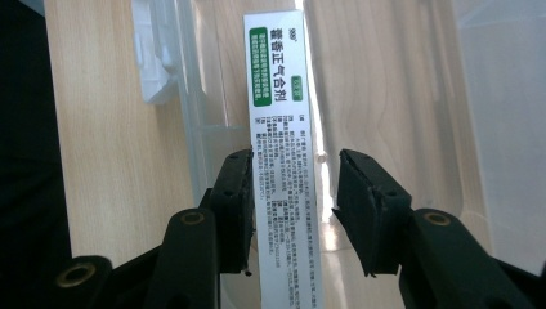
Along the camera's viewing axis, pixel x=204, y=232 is 6.5 cm out.
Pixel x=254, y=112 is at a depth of 12.7 cm.
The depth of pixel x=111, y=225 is 21.6 cm.
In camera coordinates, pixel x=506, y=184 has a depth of 22.3 cm.
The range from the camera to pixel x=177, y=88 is 14.9 cm.
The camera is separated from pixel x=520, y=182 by 22.3 cm.
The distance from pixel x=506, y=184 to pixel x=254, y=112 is 22.3 cm.
